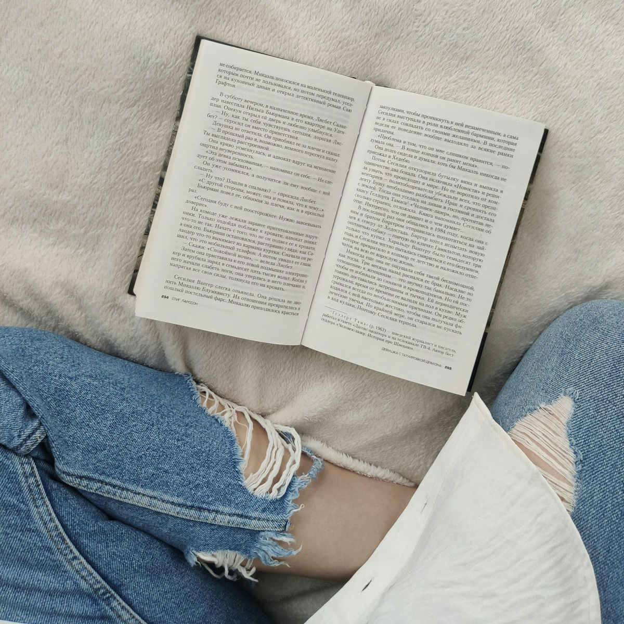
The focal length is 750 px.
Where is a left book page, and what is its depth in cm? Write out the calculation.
Location: (249, 194)
Endpoints: (209, 329), (289, 62)
Size in pixels = √((289 - 209)² + (329 - 62)²) = 279 px
Actual size ≈ 20.4 cm
Depth = focal length × actual size / size in pixels = 750 × 20.4 / 279 = 54.8 cm
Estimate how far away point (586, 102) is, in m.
0.546
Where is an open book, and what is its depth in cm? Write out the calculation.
Location: (336, 216)
Endpoints: (165, 181), (508, 250)
Size in pixels = √((508 - 165)² + (250 - 181)²) = 350 px
Actual size ≈ 25.7 cm
Depth = focal length × actual size / size in pixels = 750 × 25.7 / 350 = 55.1 cm
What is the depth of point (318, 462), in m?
0.595
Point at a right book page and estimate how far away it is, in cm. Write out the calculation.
Location: (421, 236)
Endpoints: (381, 371), (462, 104)
Size in pixels = √((462 - 381)² + (371 - 104)²) = 279 px
Actual size ≈ 20.5 cm
Depth = focal length × actual size / size in pixels = 750 × 20.5 / 279 = 55.1 cm
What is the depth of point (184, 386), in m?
0.599
